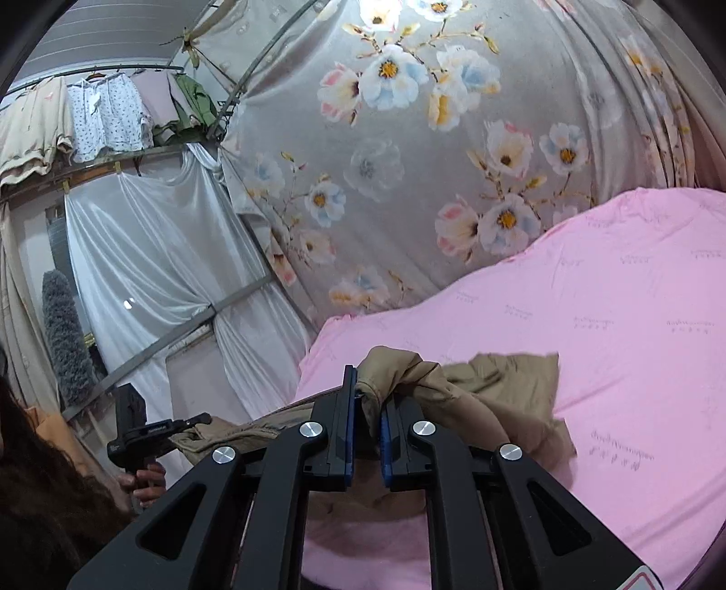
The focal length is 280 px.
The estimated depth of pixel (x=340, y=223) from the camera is 101.4 cm.
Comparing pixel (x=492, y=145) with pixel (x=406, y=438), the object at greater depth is pixel (x=492, y=145).
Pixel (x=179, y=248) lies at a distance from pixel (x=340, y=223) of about 63.4 cm.
